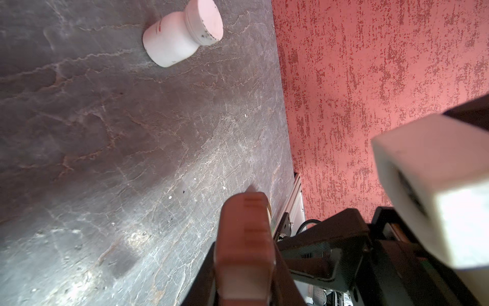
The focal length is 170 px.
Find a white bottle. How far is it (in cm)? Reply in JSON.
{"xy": [189, 29], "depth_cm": 14.0}
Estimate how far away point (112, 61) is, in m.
0.142
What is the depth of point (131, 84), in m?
0.154
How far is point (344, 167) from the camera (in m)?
0.597
